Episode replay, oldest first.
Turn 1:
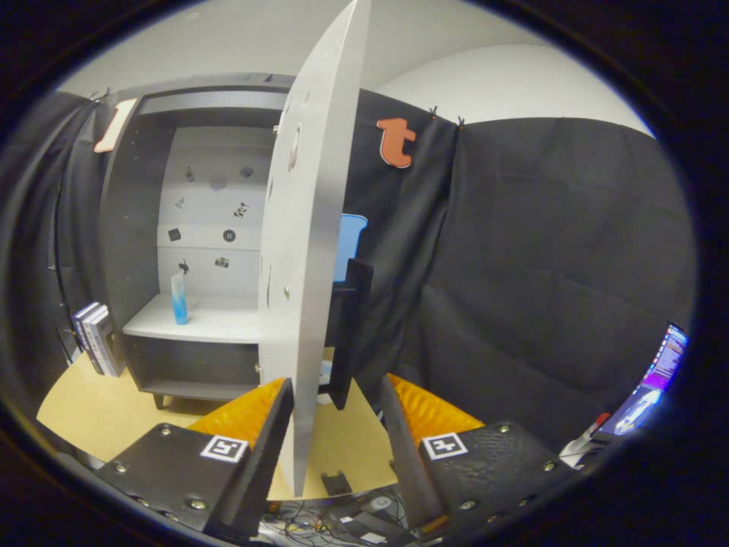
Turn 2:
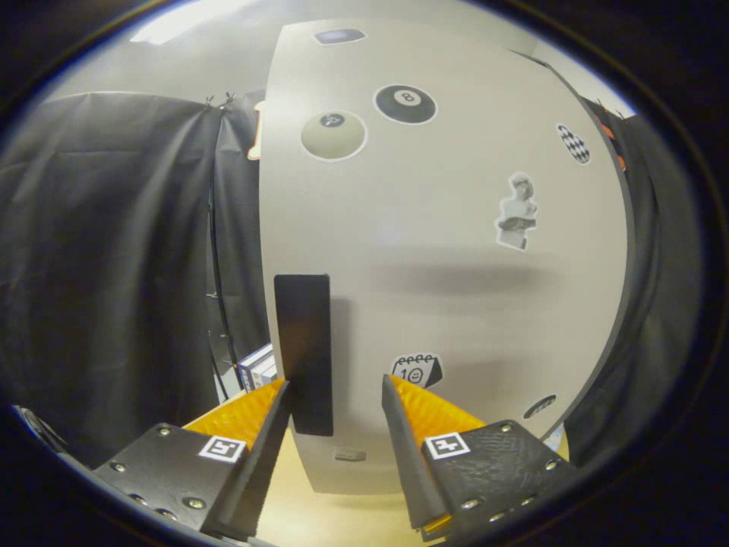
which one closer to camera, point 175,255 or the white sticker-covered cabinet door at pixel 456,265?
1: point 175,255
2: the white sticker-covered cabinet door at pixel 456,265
2: the white sticker-covered cabinet door at pixel 456,265
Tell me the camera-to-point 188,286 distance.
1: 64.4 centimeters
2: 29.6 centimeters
1: 64.4 centimeters
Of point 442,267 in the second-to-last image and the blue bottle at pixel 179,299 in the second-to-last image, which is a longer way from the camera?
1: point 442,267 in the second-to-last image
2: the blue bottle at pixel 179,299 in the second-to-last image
1: point 442,267 in the second-to-last image
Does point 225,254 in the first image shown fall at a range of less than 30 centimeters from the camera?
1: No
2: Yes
1: No
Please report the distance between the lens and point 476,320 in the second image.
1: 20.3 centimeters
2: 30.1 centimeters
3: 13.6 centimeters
3: 13.6 centimeters
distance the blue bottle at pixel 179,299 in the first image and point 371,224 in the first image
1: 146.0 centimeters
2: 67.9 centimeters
2: 67.9 centimeters
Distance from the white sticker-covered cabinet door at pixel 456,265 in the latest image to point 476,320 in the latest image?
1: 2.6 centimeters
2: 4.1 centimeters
2: 4.1 centimeters
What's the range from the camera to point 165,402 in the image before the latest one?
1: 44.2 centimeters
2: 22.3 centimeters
1: 44.2 centimeters
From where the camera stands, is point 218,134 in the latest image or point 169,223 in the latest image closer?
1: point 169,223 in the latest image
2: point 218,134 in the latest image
1: point 169,223 in the latest image
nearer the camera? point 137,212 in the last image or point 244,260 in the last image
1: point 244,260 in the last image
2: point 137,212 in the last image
2: point 137,212 in the last image
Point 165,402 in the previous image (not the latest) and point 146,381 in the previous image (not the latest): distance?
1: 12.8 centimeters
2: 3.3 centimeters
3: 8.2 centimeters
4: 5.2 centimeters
1: 12.8 centimeters
